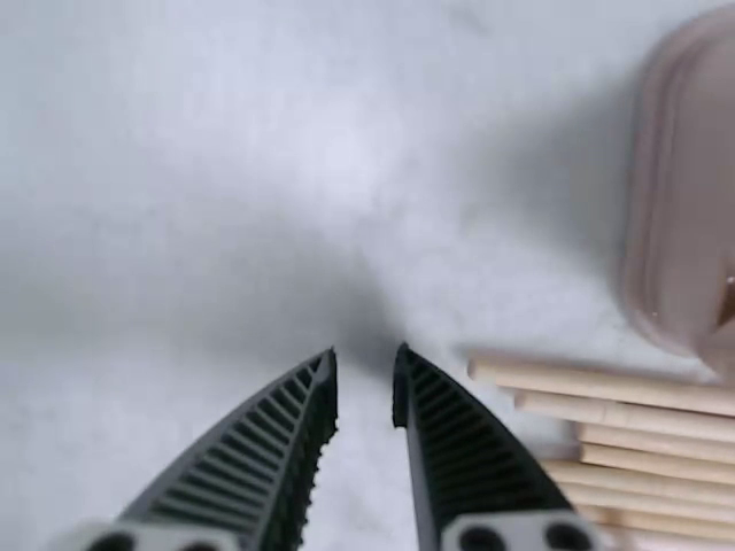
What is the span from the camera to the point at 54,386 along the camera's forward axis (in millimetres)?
136

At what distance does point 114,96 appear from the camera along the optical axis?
0.388 feet

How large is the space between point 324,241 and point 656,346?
0.278 ft

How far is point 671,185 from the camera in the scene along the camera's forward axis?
4.51 inches

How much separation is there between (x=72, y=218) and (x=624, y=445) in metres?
0.14

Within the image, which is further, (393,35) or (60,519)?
(60,519)

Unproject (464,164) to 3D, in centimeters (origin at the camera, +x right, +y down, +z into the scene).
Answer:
(2.2, -2.6, 11.9)

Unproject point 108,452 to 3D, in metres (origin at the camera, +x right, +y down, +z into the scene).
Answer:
(-0.070, 0.047, 0.140)

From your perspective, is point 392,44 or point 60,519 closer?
point 392,44

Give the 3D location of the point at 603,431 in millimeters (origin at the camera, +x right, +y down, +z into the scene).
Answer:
(58, 38, 128)

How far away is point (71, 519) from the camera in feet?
0.48

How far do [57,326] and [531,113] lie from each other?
0.13 metres

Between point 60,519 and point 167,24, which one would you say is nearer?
point 167,24

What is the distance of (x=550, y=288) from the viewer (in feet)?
0.41

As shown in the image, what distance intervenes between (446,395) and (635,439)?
5.5cm

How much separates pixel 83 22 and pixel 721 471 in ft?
0.60

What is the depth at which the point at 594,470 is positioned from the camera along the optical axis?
5.09 inches

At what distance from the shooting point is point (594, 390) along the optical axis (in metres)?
0.12

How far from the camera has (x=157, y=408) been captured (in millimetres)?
137

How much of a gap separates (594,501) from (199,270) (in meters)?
0.11

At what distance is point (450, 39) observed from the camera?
113mm
